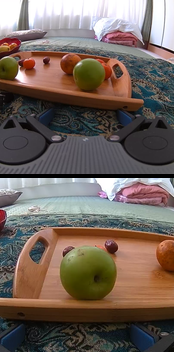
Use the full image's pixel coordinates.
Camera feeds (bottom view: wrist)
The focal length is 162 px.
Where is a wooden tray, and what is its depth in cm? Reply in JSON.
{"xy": [133, 305], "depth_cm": 14.3}
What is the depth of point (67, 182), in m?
1.384
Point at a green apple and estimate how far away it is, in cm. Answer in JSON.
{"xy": [88, 273], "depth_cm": 14.2}
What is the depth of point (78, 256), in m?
0.144
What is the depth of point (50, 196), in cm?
145.2
